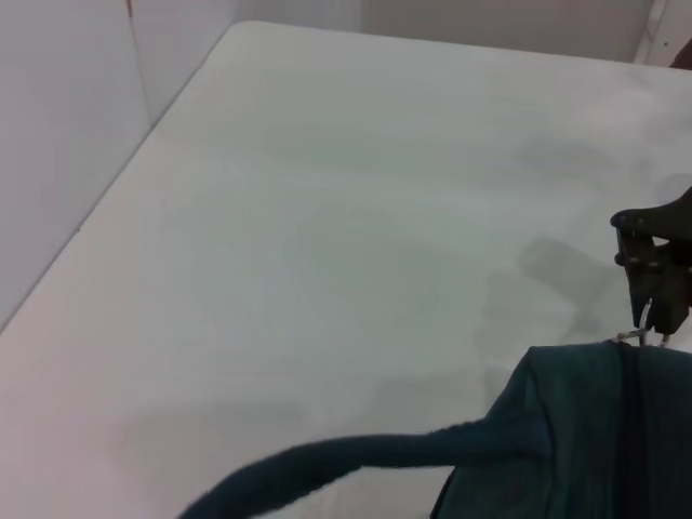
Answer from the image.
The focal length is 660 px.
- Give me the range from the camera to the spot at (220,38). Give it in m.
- 0.711 m
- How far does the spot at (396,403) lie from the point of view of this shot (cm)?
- 40.5 cm
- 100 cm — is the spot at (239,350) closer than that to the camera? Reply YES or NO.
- YES
